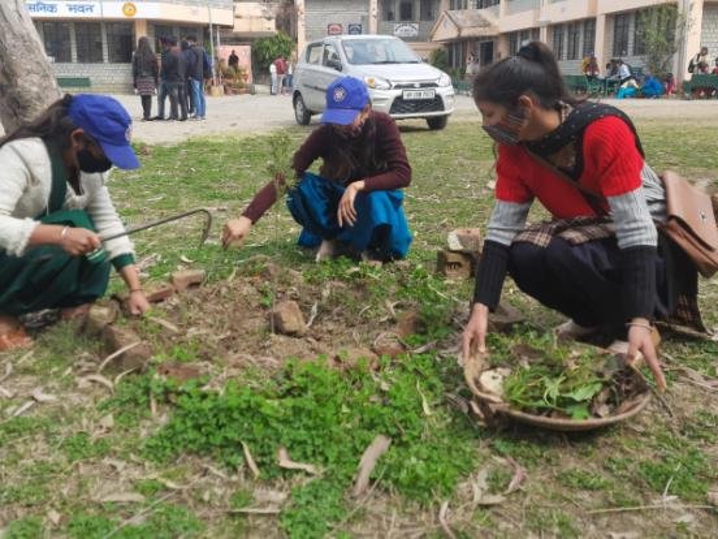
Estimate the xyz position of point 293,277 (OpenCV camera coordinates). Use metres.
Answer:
(-0.34, 0.04, 4.01)

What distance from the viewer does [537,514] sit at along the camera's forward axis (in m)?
2.32

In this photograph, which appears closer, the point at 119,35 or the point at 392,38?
the point at 392,38

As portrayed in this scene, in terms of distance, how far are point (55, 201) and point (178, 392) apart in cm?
111

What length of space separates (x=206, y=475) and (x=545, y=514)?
1.04 meters

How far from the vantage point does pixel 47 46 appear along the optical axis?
34.6 m

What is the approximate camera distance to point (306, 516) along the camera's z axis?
226cm

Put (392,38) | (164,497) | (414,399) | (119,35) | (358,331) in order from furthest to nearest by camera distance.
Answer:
1. (119,35)
2. (392,38)
3. (358,331)
4. (414,399)
5. (164,497)

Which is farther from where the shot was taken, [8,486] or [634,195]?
[634,195]

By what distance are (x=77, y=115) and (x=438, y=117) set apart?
10.9 meters

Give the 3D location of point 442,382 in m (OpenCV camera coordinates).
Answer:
(0.32, 0.44, 3.06)

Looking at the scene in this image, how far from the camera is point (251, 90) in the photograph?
34407mm

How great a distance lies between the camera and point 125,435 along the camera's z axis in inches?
106

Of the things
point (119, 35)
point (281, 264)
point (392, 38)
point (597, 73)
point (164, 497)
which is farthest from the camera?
point (119, 35)

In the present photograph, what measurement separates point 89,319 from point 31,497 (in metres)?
1.19

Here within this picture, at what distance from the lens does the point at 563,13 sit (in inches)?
1326

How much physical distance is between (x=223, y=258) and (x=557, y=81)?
107 inches

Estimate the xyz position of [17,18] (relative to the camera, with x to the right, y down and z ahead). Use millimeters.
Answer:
(-3726, -2735, 8359)

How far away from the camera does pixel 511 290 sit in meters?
4.38

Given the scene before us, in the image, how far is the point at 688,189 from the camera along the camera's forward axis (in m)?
3.39

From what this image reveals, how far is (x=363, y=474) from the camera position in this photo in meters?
2.43

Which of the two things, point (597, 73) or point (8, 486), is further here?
point (597, 73)

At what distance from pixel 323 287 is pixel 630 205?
164 centimetres
